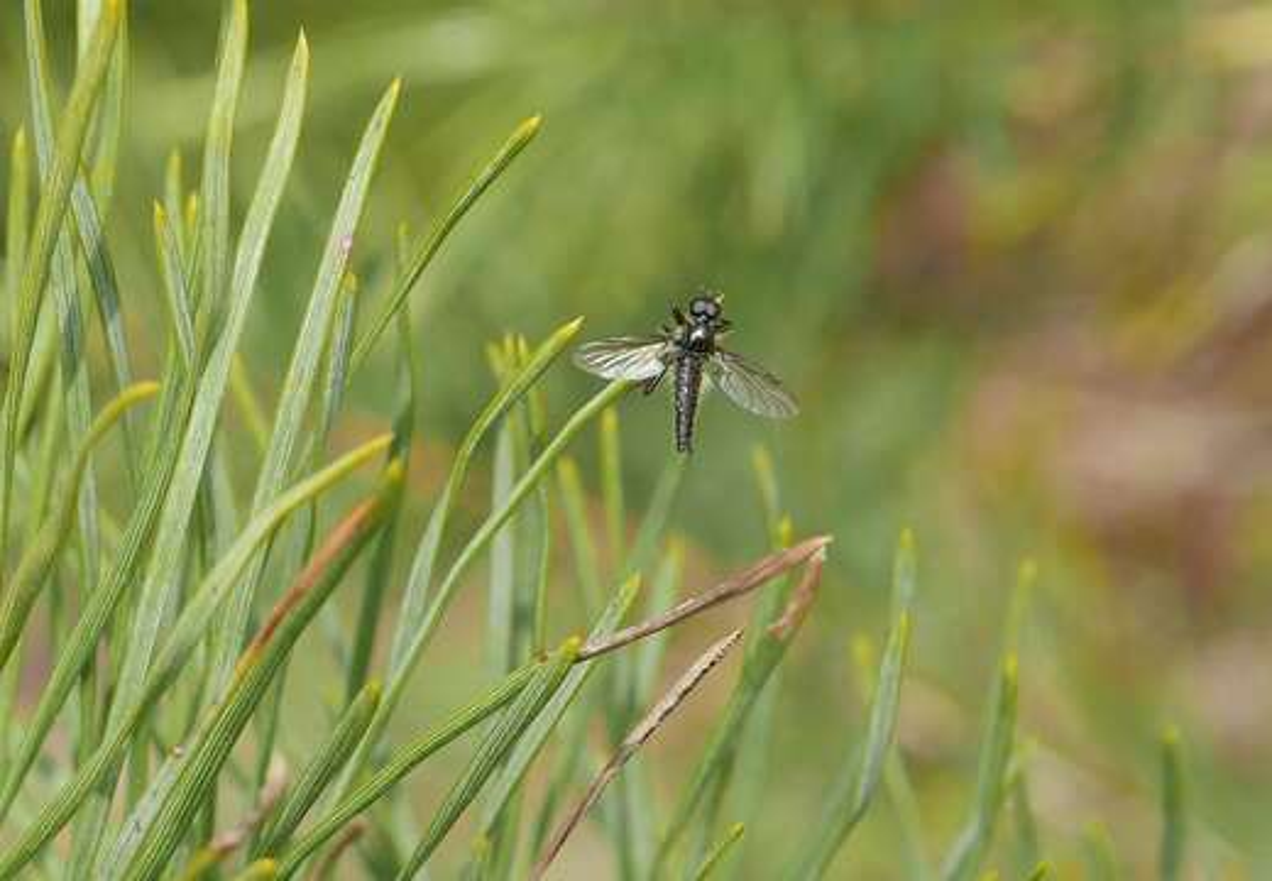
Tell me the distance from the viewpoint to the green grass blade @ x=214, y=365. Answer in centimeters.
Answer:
14.9
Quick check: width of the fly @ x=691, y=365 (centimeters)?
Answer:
1.5
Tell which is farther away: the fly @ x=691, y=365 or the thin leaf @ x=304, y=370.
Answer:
fly
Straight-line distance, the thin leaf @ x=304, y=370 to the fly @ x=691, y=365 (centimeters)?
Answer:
4.7
